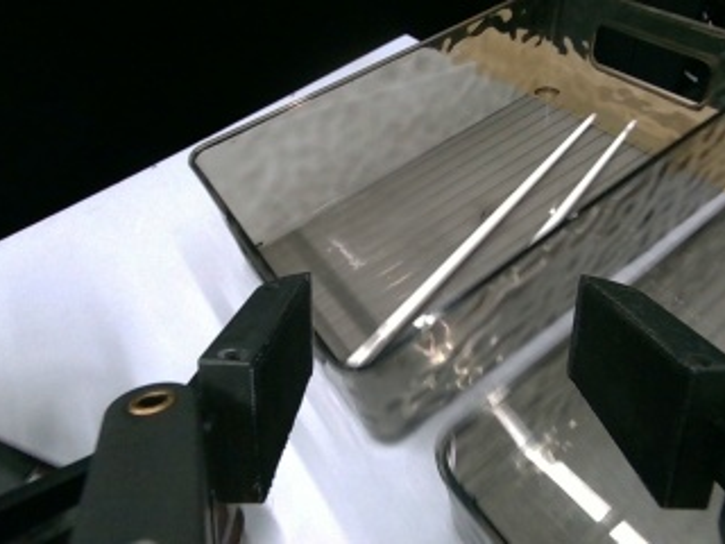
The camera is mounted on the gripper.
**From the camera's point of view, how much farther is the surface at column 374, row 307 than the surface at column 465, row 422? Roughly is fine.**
12 centimetres

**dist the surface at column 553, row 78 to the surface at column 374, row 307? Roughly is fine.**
23 centimetres

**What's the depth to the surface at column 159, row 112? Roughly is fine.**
45 centimetres

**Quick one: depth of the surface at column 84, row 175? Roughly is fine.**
44 centimetres

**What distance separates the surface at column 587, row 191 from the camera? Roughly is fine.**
29 centimetres

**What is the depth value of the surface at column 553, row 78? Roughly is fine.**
35 centimetres

